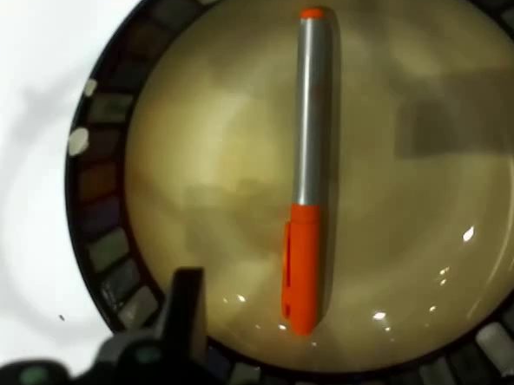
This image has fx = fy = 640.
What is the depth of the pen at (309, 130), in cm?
27.3
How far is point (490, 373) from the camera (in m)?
0.257
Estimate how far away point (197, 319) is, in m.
0.130
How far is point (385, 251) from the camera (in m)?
0.287
